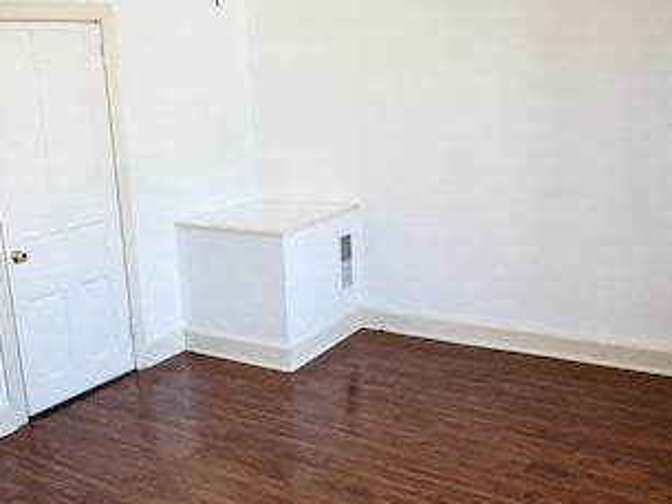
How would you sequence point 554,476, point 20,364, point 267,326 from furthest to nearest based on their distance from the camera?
point 267,326
point 20,364
point 554,476

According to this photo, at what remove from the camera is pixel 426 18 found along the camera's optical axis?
447 centimetres

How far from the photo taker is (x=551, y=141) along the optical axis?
4.24m

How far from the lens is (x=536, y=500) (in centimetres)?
301

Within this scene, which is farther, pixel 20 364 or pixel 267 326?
pixel 267 326

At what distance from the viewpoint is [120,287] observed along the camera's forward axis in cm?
433

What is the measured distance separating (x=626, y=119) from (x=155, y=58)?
2734 mm

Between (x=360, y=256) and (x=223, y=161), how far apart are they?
1.15 metres

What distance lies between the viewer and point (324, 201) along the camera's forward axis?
5.10 metres

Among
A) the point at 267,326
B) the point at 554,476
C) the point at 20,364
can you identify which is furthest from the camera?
the point at 267,326

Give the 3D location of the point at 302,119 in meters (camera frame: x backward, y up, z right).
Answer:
(-5.05, 0.91, -0.23)

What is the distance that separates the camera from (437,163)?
4.63 meters

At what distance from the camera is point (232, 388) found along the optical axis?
4.20 m

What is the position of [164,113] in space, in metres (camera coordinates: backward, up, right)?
(-4.52, 0.87, -1.08)

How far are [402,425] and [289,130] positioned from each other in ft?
7.67

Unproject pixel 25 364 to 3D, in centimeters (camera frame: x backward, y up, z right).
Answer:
(-382, -60, -166)

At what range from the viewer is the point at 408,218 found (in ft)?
15.8

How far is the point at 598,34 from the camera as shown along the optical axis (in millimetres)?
4000

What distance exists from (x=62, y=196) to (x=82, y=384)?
1.09 meters

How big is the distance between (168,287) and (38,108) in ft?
4.67

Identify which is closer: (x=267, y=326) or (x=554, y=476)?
(x=554, y=476)

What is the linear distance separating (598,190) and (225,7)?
2.70 metres
